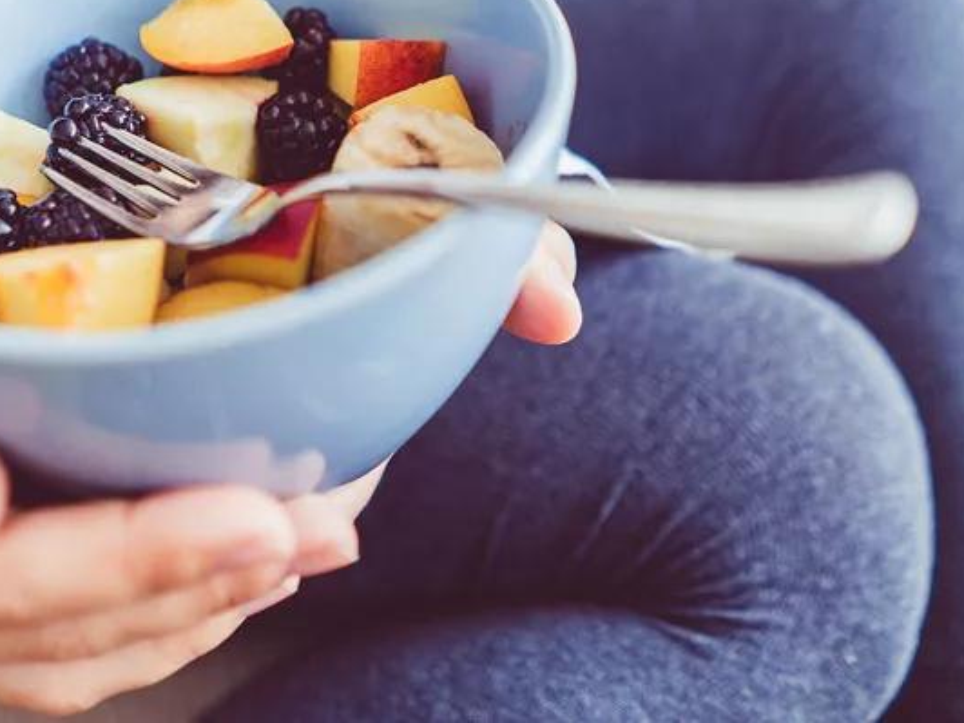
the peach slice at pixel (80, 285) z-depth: 0.39 m
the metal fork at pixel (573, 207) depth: 0.38 m
